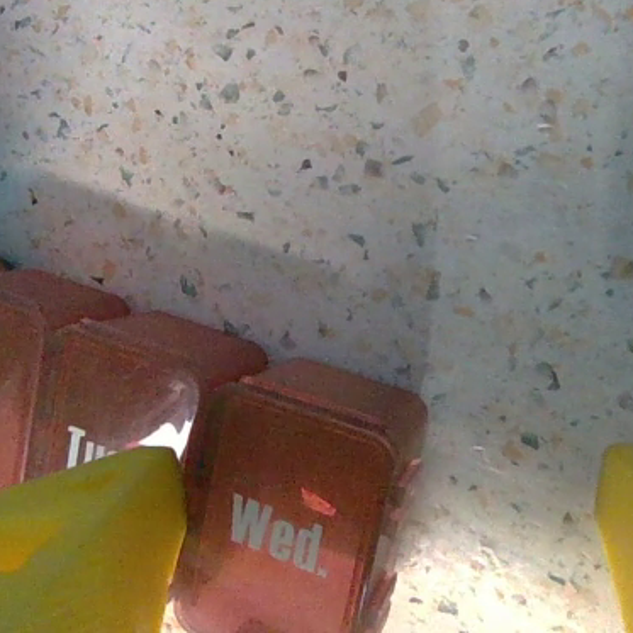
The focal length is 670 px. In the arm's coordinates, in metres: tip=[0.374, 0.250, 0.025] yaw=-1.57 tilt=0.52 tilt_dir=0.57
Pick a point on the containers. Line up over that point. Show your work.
Containers: pixel (284, 506)
Where the gripper would land: (389, 479)
Offset right in the picture ≈ -0.012 m
Offset up in the picture ≈ -0.002 m
Picture right, in the arm's axes = (cos(yaw), sin(yaw)) = (cos(-1.57), sin(-1.57)) = (0.001, -1.000)
Picture up, in the arm's axes = (-sin(yaw), cos(yaw)) = (1.000, 0.001)
Move = offset right × picture right + offset up × picture up = -0.012 × (0.001, -1.000) + (-0.002) × (1.000, 0.001) = (-0.002, 0.012) m
Goal = tip + move = (0.374, 0.250) + (-0.002, 0.012) = (0.372, 0.262) m
Distance to move = √((-0.002)² + 0.012²) = 0.012 m
Lined up already (within 0.02 m)? 0.012 < 0.02, so yes
